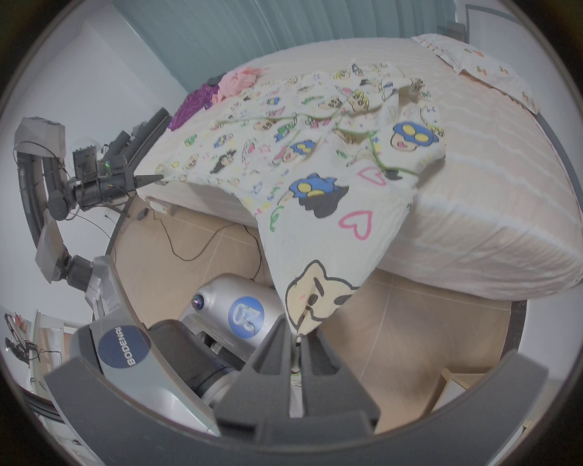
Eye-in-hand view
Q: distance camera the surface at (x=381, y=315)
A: 44.0 cm
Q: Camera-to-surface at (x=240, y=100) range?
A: 41.2 cm
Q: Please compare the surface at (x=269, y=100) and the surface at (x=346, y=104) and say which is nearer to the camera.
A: The surface at (x=346, y=104)
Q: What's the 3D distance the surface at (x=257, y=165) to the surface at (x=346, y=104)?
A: 17.8 cm
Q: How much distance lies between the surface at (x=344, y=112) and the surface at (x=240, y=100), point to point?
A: 41.1 cm
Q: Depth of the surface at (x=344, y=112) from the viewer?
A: 20.6 cm
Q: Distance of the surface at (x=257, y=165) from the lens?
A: 24.1 cm
